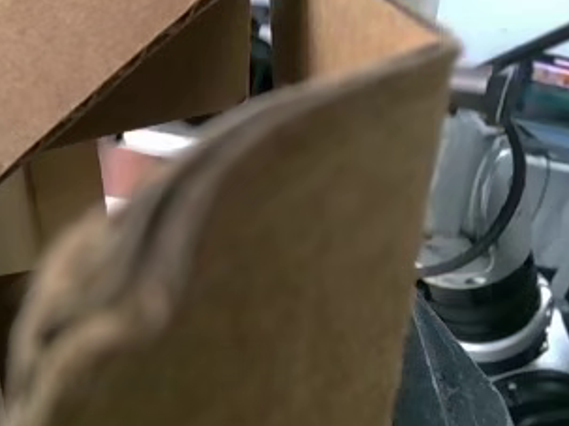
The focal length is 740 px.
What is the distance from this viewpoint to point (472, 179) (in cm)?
32.4

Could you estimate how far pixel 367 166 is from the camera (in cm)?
6.4

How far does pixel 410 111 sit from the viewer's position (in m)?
0.064

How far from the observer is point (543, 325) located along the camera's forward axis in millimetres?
376

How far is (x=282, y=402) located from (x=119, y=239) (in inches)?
0.83

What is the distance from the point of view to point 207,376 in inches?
2.46

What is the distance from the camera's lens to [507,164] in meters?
0.322

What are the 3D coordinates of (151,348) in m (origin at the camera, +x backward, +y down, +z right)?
(-0.059, 0.011, -0.011)

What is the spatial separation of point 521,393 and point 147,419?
0.357 meters

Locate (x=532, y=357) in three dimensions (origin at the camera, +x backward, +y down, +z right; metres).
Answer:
(-0.383, 0.072, 0.123)

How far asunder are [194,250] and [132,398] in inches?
0.51

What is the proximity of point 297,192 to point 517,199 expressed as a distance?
0.282 meters

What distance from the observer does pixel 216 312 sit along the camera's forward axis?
62 mm

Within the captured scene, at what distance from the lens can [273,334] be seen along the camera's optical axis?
0.065 meters

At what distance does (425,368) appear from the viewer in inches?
3.06

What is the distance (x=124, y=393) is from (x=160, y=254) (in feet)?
0.038

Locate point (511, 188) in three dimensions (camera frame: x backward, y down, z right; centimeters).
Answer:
(-32.6, -1.1, 9.7)
